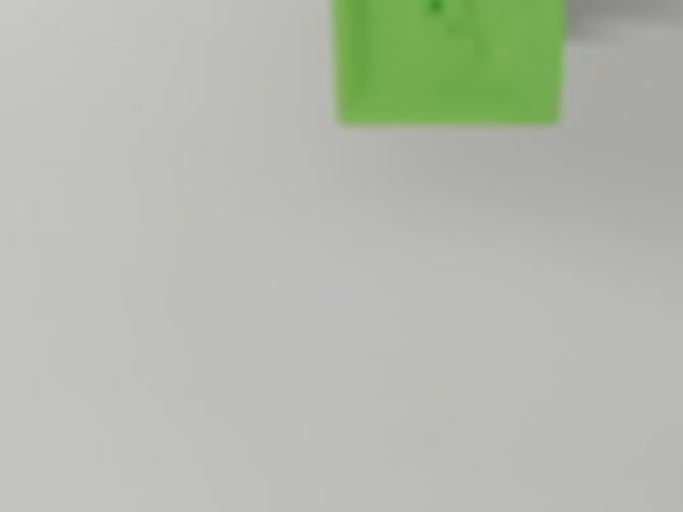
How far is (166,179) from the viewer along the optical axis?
1.445 feet

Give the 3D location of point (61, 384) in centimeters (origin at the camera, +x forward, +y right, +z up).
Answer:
(47.1, -9.5, -4.3)

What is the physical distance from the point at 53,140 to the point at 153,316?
6.8 cm

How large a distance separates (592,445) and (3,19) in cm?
24.1

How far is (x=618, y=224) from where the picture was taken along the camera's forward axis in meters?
0.432

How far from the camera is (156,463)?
0.480 m

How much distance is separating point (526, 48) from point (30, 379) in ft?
0.777

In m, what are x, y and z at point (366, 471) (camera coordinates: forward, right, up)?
(0.474, 0.009, -0.075)

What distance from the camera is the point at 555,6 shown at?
30.5cm

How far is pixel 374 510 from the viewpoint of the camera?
0.479m

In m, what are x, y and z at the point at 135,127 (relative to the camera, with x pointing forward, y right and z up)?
(0.435, -0.066, 0.042)

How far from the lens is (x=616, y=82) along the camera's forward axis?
0.415 meters

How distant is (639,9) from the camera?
405 mm

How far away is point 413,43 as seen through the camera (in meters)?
0.313

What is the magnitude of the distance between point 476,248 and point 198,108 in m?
0.102

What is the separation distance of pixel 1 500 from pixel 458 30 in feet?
0.880

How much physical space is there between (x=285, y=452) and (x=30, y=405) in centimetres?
8.8

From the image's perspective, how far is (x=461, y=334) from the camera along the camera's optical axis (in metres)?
0.452
